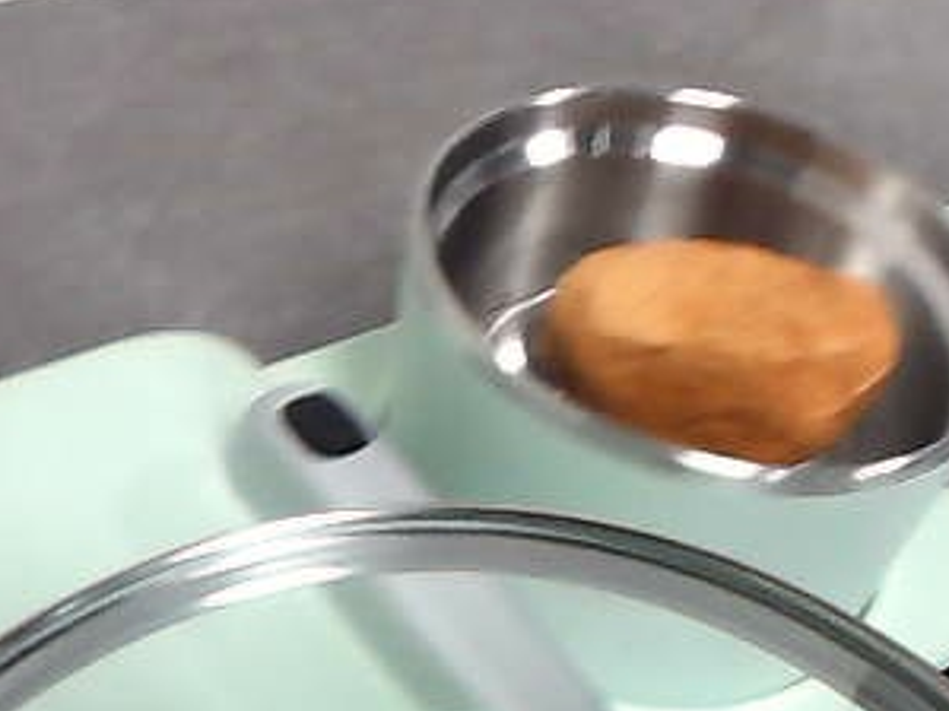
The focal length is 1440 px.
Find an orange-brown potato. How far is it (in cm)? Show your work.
Position in the image: (728, 347)
Edge pixels: (549, 302), (879, 385)
Size in the image = √((879 − 549)² + (385 − 302)²) = 340 px
Real size ≈ 8.7 cm
Distance from the camera = focal length × real size / size in the image = 1440 × 8.7 / 340 = 36.8 cm
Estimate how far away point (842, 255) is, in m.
0.427
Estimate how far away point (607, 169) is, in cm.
43.1
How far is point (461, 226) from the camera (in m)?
0.397
